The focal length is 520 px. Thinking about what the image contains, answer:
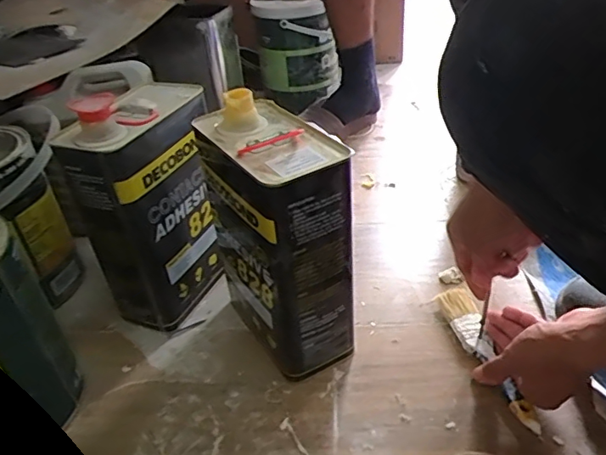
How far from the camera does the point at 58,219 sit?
650 millimetres

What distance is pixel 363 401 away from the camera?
522mm

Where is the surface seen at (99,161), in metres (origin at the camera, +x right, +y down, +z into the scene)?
(-0.188, -0.061, 0.478)

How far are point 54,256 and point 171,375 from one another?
22.3 cm

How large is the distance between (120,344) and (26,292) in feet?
0.554

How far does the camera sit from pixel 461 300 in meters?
0.599

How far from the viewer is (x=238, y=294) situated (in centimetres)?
65.7

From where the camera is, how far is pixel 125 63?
28.01 inches

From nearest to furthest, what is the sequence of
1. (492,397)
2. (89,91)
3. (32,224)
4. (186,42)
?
(492,397) → (32,224) → (89,91) → (186,42)

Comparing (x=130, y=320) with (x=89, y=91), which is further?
(x=89, y=91)

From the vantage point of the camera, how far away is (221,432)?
505 mm

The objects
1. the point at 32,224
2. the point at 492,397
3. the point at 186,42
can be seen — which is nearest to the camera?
the point at 492,397

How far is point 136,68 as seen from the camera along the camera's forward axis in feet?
2.403

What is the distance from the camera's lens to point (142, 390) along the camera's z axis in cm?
55.1

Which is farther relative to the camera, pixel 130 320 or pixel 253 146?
pixel 130 320

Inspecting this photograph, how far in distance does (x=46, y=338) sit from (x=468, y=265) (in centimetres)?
40.9

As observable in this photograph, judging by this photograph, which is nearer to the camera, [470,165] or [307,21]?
[470,165]

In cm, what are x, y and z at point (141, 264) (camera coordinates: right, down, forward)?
(-17.3, 3.9, 55.3)

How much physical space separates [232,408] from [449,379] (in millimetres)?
224

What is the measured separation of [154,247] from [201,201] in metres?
0.086

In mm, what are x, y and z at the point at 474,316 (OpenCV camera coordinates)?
(191, 98, 574)

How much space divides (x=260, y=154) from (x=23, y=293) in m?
0.244

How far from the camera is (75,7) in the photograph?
0.861 metres
